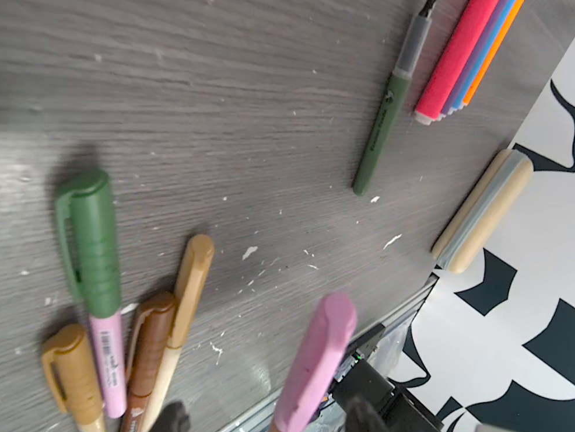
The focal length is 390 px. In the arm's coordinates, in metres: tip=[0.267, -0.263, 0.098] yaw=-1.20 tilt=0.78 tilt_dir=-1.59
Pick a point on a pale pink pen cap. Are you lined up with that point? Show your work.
Pale pink pen cap: at (329, 334)
Going straight down, the gripper lands at: (110, 245)
Error right in the picture ≈ 0.033 m
Error up in the picture ≈ -0.003 m
Picture right, in the arm's axes = (cos(yaw), sin(yaw)) = (cos(-1.20), sin(-1.20)) = (0.362, -0.932)
Picture up, in the arm's axes = (-sin(yaw), cos(yaw)) = (0.932, 0.362)
Move = error right × picture right + error up × picture up = 0.033 × (0.362, -0.932) + (-0.003) × (0.932, 0.362) = (0.009, -0.032) m
Goal = tip + move = (0.267, -0.263) + (0.009, -0.032) = (0.276, -0.295) m
Length of the move = √(0.009² + (-0.032)²) = 0.033 m
Lined up (within 0.02 m)? 0.033 ≥ 0.02, so no
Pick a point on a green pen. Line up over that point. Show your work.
Green pen: at (399, 82)
Going straight down, the gripper lands at: (110, 245)
Error right in the picture ≈ 0.178 m
Error up in the picture ≈ -0.001 m
Picture right, in the arm's axes = (cos(yaw), sin(yaw)) = (cos(-1.20), sin(-1.20)) = (0.362, -0.932)
Picture up, in the arm's axes = (-sin(yaw), cos(yaw)) = (0.932, 0.362)
Move = error right × picture right + error up × picture up = 0.178 × (0.362, -0.932) + (-0.001) × (0.932, 0.362) = (0.064, -0.166) m
Goal = tip + move = (0.267, -0.263) + (0.064, -0.166) = (0.331, -0.429) m
Length of the move = √(0.064² + (-0.166)²) = 0.178 m
Lined up before moving (within 0.02 m)? 0.178 ≥ 0.02, so no
